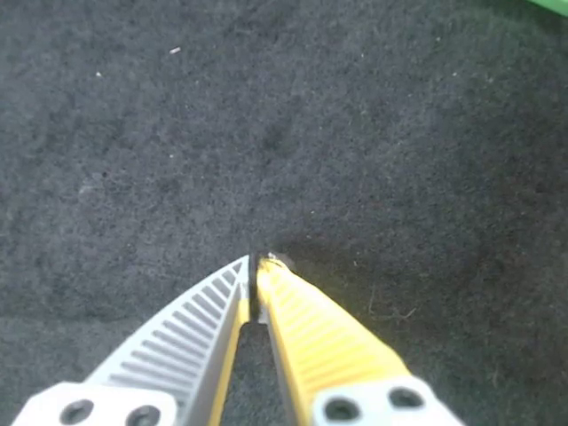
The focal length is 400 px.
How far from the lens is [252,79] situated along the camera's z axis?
0.404 feet

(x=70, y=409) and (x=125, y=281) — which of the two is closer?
(x=70, y=409)

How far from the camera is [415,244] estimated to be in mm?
131

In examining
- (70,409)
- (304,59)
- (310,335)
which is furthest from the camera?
(304,59)

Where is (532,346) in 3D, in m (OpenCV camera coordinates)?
(0.087, 0.047, 0.136)

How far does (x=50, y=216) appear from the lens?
132 mm

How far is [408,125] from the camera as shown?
0.12 meters

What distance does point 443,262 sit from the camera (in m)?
0.13

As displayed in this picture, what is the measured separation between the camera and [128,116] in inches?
4.96

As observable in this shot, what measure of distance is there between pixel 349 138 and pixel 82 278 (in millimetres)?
98

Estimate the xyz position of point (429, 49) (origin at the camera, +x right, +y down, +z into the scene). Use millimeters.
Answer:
(46, -47, 121)

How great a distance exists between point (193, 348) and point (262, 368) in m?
0.06

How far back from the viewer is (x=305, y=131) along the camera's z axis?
125 mm

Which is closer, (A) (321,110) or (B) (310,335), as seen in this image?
(B) (310,335)

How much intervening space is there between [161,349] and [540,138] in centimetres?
12.3

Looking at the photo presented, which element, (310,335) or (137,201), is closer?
(310,335)

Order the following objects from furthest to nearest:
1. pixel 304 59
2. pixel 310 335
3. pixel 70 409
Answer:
pixel 304 59 → pixel 310 335 → pixel 70 409

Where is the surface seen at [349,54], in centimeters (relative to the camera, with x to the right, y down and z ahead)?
(2.2, -4.6, 12.1)

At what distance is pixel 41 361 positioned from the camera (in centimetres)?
14.0

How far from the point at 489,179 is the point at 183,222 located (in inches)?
3.85

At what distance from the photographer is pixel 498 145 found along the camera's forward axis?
12.5 centimetres

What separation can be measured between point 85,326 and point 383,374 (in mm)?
104

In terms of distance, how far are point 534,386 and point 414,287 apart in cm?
5.6
